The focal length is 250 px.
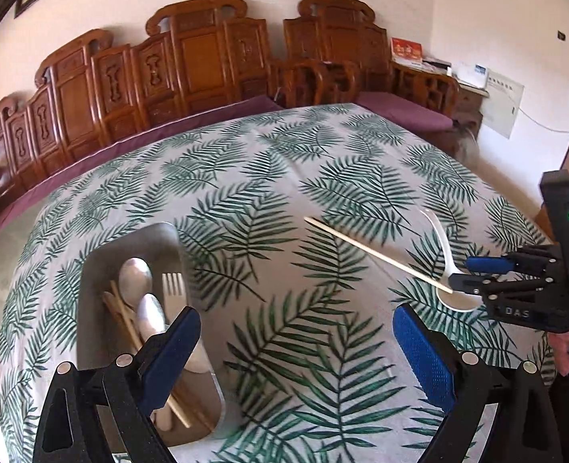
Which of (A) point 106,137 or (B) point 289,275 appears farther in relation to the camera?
(A) point 106,137

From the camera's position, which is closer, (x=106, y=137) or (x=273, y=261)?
(x=273, y=261)

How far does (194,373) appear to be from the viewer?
0.175 m

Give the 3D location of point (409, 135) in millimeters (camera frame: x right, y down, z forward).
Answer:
(301, -239, 514)

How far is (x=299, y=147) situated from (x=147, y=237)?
0.328 m

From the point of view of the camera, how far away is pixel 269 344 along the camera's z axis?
0.647ft

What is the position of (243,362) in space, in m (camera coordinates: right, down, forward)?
(-0.036, 0.110, 0.186)

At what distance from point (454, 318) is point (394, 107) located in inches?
42.40

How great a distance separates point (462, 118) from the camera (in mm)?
1143

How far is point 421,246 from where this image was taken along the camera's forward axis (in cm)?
26.6

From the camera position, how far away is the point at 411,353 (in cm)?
8.5

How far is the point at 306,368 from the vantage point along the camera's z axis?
18.0 cm

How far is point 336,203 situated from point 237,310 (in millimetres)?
193

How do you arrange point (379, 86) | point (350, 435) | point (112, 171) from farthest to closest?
1. point (379, 86)
2. point (112, 171)
3. point (350, 435)

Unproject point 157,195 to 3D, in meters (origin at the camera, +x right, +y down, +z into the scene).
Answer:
(-0.212, -0.060, 0.369)

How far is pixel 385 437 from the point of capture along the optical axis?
12.8cm

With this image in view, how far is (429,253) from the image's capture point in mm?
257

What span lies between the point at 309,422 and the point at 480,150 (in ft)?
6.520

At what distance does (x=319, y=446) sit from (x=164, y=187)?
0.418m

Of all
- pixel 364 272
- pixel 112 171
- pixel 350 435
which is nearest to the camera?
pixel 350 435

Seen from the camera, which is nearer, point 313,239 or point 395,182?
point 313,239

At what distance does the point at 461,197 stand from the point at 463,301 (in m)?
0.221

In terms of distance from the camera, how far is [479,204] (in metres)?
0.323
